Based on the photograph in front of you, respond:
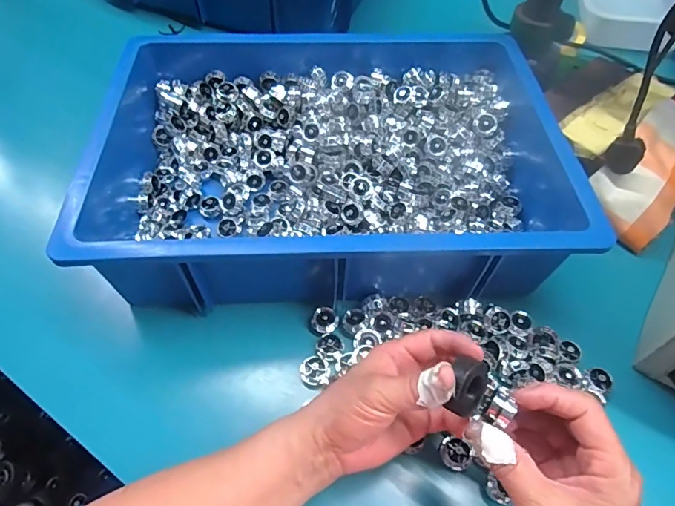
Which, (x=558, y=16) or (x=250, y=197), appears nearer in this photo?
(x=250, y=197)

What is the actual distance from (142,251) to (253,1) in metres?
0.487

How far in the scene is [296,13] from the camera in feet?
2.159

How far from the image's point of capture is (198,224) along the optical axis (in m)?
0.479

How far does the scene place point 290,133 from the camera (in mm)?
529

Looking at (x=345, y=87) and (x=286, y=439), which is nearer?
(x=286, y=439)

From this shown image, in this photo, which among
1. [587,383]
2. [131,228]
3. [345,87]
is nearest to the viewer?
[587,383]

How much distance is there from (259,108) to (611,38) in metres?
0.588

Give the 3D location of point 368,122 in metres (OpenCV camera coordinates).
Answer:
(0.036, -0.152, 0.521)

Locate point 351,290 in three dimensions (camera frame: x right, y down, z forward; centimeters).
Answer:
(1.4, 3.6, 43.3)

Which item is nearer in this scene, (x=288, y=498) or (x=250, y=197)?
(x=288, y=498)

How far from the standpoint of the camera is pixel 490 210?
496 millimetres

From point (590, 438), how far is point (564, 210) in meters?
0.262

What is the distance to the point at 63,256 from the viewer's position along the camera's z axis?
34.1 centimetres

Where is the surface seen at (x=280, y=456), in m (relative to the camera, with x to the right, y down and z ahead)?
(-0.038, 0.137, 0.302)

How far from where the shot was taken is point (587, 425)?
26.1 centimetres

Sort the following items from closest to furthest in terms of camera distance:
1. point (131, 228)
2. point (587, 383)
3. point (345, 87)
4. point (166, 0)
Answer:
point (587, 383), point (131, 228), point (345, 87), point (166, 0)

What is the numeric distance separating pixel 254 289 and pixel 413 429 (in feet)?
0.657

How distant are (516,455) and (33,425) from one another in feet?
2.013

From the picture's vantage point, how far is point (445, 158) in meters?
0.520

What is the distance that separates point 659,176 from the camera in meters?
0.484

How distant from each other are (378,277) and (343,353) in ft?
0.271

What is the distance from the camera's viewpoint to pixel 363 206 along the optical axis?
0.470 metres
